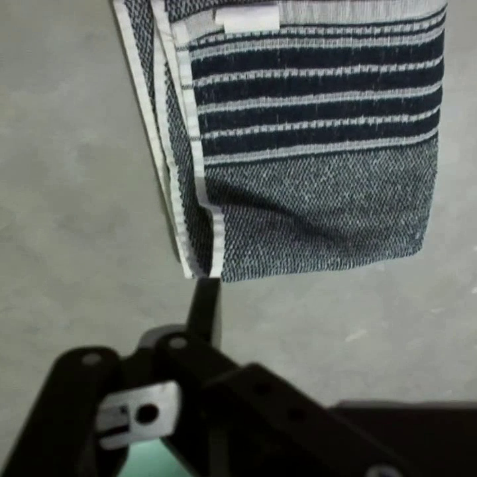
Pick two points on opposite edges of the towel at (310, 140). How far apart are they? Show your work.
Real size ≈ 21.6 cm
Edges: (149, 140), (437, 140)
Size in the image = 437 - 149 = 288 px
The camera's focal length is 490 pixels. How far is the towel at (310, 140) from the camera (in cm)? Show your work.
Depth = focal length * real size / size in the image = 490 * 21.6 / 288 = 36.8 cm
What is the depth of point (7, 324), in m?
0.466
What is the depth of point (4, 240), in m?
0.416
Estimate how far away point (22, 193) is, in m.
0.394
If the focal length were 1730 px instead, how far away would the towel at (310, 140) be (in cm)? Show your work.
Depth = focal length * real size / size in the image = 1730 * 21.6 / 288 = 129.8 cm
